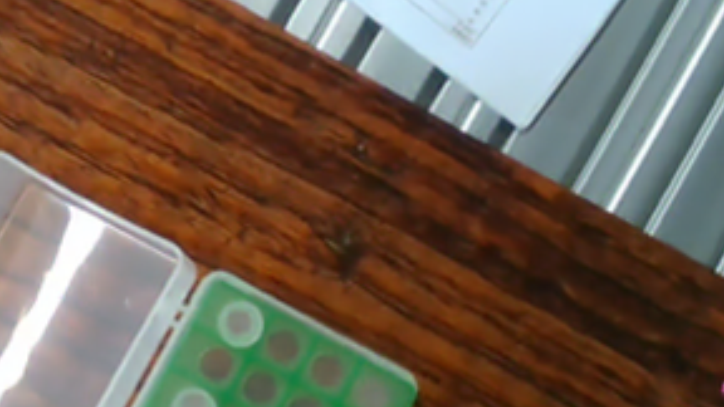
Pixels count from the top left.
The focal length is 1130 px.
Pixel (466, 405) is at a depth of 541 millimeters.
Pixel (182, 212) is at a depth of 525 millimeters.
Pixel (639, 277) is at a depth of 559 millimeters.
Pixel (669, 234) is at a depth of 565 millimeters.
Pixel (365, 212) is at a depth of 540 millimeters.
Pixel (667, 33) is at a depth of 571 millimeters.
